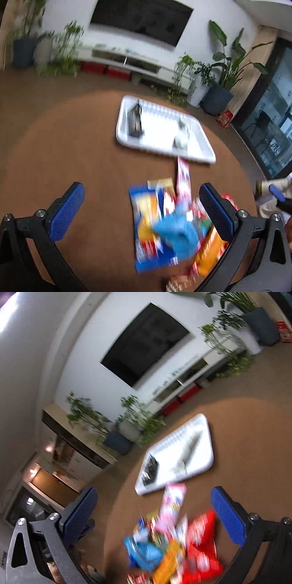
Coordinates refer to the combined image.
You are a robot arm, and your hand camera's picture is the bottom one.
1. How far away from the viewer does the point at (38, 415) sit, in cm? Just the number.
289
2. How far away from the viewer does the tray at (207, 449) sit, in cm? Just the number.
29
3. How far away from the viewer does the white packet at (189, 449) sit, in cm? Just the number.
36
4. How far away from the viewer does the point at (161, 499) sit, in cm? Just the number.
34
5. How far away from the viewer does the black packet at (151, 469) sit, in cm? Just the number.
44
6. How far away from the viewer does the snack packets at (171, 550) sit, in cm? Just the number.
18
